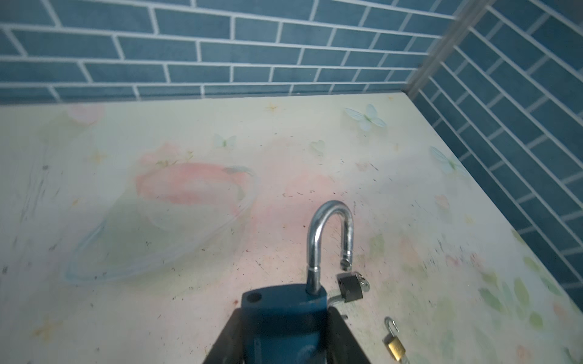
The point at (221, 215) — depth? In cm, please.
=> 32.1 cm.
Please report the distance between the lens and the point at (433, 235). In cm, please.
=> 40.2 cm.
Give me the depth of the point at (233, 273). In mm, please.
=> 287 mm.
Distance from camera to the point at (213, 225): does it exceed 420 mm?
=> Nope.
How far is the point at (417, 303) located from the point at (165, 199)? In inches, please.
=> 16.8 in.
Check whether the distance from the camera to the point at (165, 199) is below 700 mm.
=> Yep.
